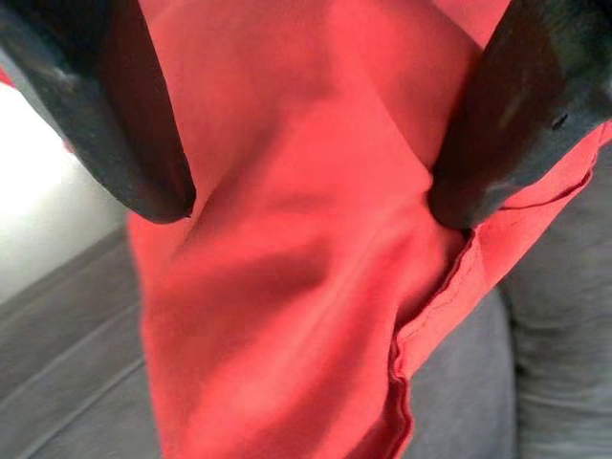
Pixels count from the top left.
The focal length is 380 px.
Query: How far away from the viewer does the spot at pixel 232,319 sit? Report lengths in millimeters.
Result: 75 mm.
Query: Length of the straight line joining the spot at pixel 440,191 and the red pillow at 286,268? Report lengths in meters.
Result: 0.04 m.
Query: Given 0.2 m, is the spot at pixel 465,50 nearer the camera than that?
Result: Yes.
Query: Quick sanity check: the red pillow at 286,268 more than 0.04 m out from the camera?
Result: Yes.
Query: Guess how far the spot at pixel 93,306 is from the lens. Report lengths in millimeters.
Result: 231 mm.
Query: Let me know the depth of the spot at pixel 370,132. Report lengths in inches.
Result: 3 in.
